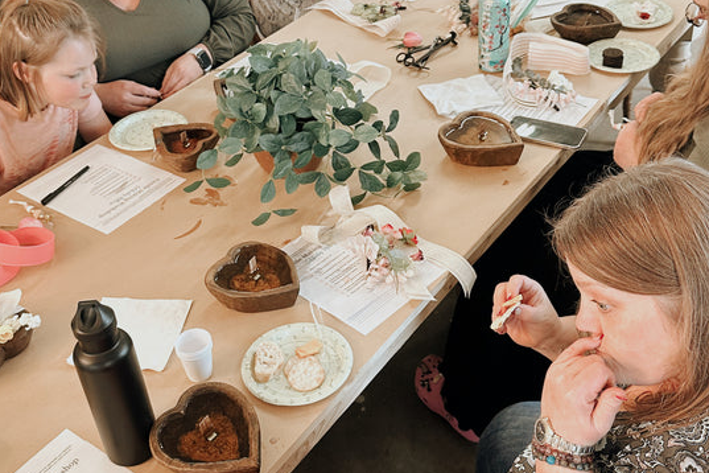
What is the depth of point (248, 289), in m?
1.437
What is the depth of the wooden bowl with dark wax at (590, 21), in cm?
209.4
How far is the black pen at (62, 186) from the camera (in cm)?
172.9
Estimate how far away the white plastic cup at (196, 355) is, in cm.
124.1
